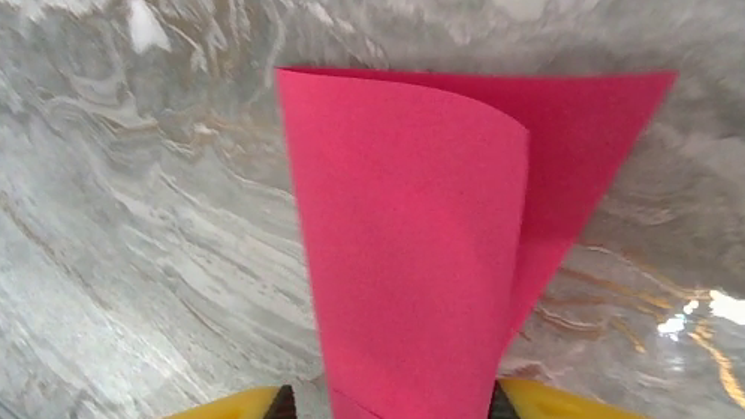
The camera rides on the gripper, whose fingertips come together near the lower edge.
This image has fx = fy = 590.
Does reaching the paper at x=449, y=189 mean moving the hand left or right? Format: JSON
Answer: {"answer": "right"}
how far forward along the approach axis is the paper relative to the finger tips
(in m) Format: JSON
Answer: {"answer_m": 0.041}
